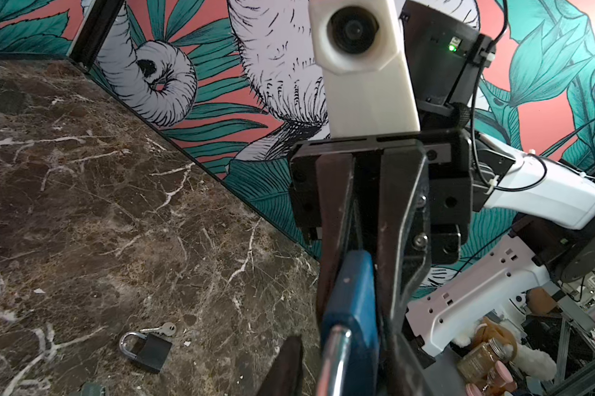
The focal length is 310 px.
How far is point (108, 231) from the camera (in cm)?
41.1
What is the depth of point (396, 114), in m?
0.161
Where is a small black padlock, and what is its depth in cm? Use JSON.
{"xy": [154, 350], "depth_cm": 33.8}
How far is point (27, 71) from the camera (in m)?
0.512
